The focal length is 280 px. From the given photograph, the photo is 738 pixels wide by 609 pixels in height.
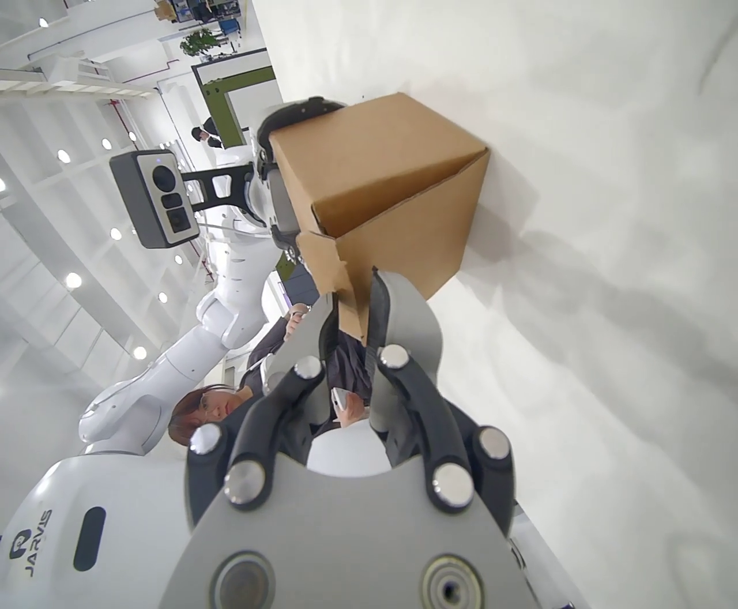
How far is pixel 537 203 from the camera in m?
0.103

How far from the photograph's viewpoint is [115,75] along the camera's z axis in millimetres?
4906

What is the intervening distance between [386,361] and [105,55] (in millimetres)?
6677

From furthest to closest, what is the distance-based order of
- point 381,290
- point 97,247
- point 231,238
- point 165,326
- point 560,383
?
1. point 165,326
2. point 97,247
3. point 231,238
4. point 560,383
5. point 381,290

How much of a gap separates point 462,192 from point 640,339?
0.282 ft

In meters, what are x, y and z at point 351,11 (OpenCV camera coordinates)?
(-0.004, -0.182, 0.171)

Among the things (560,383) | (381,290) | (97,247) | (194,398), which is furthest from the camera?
(97,247)

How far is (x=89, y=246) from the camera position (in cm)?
425.2

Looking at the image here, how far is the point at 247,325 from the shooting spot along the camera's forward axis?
522mm

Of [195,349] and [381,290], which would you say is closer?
[381,290]

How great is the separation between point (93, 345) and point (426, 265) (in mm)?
5714

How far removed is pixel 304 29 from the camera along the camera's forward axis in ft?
0.878

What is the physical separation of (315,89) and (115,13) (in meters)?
6.253

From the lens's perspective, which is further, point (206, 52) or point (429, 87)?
point (206, 52)

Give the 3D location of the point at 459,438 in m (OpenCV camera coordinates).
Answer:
(0.024, 0.036, 0.063)

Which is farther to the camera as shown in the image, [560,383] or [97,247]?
[97,247]

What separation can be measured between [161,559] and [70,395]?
5.069 m

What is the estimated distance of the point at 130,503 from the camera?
1.021 feet

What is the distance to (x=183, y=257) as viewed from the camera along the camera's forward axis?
6494 millimetres

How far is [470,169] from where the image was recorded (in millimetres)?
115

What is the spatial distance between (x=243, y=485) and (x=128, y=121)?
8.251 metres

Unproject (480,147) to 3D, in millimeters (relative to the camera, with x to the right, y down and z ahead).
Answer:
(52, -59, 115)

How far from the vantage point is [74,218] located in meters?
4.102
